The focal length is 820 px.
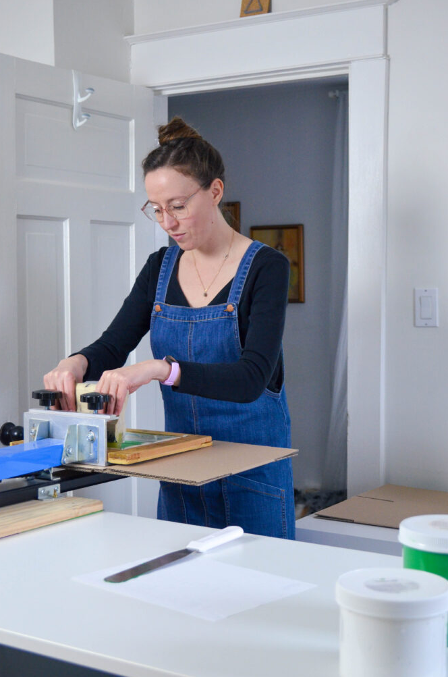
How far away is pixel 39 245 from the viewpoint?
2569 millimetres

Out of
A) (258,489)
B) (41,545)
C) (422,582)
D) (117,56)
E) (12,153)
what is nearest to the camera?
(422,582)

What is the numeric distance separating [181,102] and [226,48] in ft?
7.25

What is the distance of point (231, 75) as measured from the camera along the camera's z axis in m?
2.89

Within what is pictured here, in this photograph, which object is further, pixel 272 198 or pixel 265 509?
pixel 272 198

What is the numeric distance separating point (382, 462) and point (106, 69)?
1694mm

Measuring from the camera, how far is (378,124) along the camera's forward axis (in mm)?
2648

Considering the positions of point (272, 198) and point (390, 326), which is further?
point (272, 198)

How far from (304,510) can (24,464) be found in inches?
123

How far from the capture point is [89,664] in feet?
2.90

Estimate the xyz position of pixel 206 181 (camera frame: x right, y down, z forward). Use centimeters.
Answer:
(-4, -35, 187)

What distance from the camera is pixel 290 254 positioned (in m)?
4.85

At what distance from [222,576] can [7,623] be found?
0.97 feet

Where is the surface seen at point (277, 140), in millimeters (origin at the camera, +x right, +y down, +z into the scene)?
(317, -1172, 4867)

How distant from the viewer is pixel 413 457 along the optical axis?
2.68m

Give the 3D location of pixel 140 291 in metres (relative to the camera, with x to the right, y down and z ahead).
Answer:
(-0.20, -0.11, 2.01)

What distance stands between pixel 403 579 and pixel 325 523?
62.6 inches

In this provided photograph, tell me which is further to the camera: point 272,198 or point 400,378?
point 272,198

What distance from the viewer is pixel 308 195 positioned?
189 inches

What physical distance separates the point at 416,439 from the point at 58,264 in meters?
1.29

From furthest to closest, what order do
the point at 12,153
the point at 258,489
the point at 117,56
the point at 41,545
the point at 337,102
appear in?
the point at 337,102 > the point at 117,56 > the point at 12,153 > the point at 258,489 > the point at 41,545

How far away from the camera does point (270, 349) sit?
1.73 metres

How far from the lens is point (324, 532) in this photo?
2347mm
